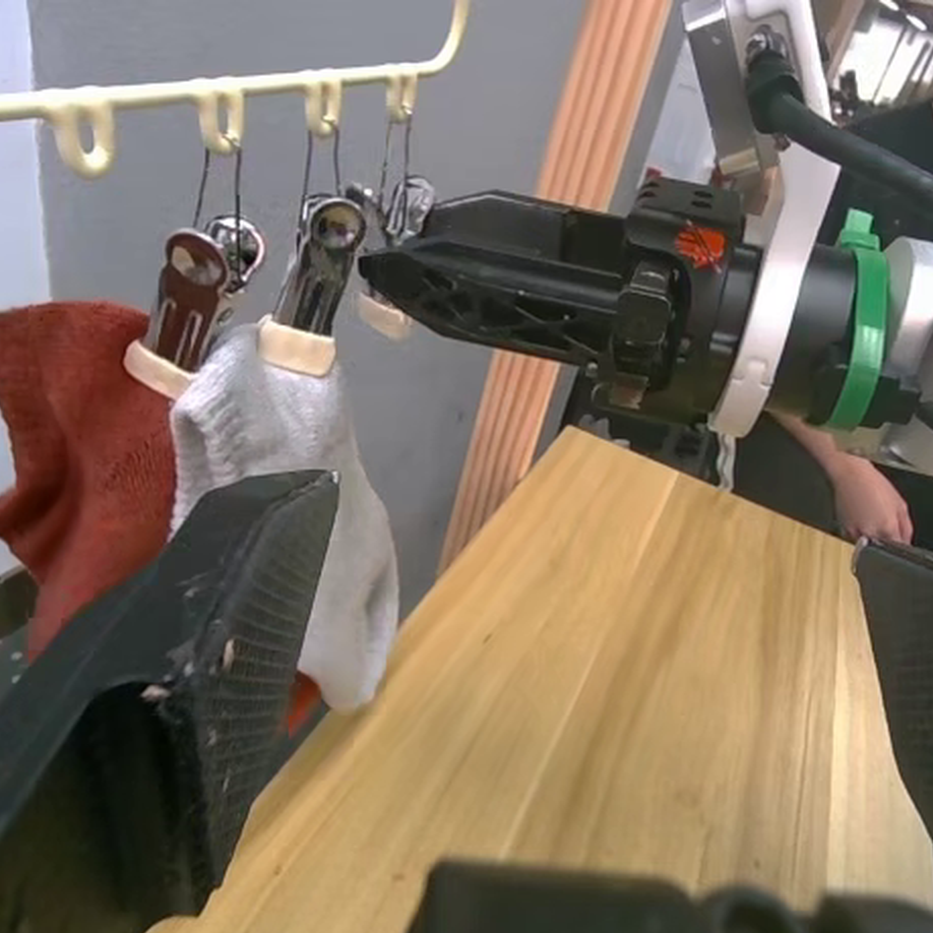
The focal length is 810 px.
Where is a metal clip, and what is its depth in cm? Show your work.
Pixel: (334, 224)
Opposite edges: (292, 256), (349, 271)
Span in pixels = sqrt((349 - 292)^2 + (271 - 256)^2) = 59 px
Actual span: about 1.4 cm
Depth = focal length * actual span / span in pixels = 810 * 1.4 / 59 = 19.2 cm
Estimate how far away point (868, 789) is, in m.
0.466
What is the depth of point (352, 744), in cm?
37.7
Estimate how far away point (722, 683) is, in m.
0.508
